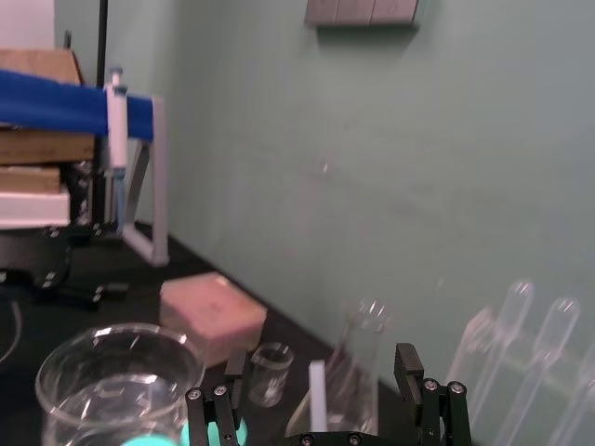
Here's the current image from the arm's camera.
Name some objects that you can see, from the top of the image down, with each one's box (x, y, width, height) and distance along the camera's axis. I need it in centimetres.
cardboard box: [0, 49, 94, 116]; 152.3 cm
cardboard box: [0, 166, 60, 28]; 150.8 cm
white box: [0, 189, 70, 41]; 147.7 cm
pink box: [160, 273, 107, 94]; 43.2 cm
plastic transfer pipette: [495, 298, 85, 148]; 54.6 cm
glass beaker: [285, 300, 103, 137]; 30.3 cm
glass beaker: [35, 323, 170, 123]; 26.4 cm
small glass beaker: [249, 343, 45, 64]; 39.9 cm

